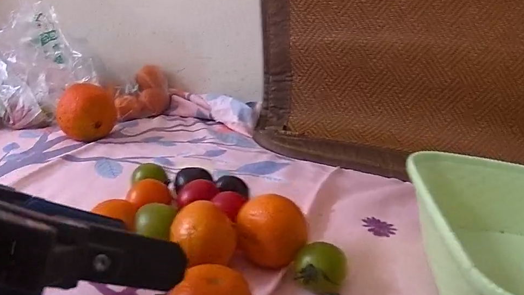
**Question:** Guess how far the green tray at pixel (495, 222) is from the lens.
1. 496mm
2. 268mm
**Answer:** 2

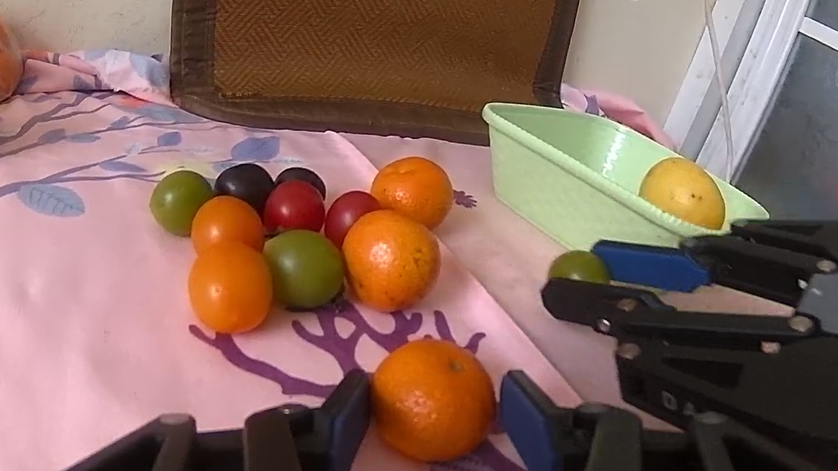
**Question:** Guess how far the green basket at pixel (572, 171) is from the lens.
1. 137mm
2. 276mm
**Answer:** 2

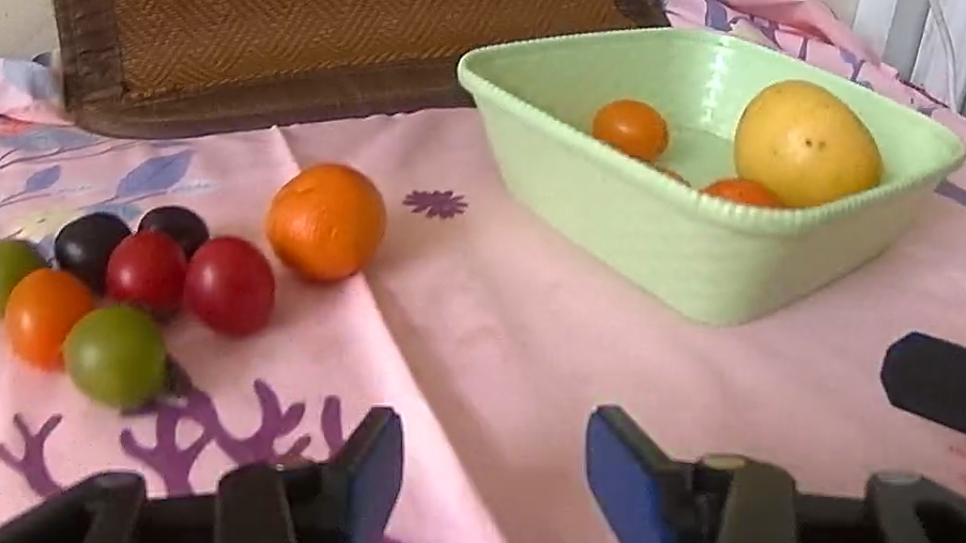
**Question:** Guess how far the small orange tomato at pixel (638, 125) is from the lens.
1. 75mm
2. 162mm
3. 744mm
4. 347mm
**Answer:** 4

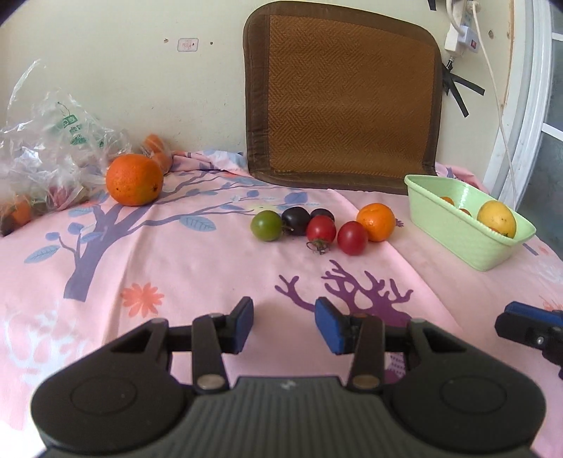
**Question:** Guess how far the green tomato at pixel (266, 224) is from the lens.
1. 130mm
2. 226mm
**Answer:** 2

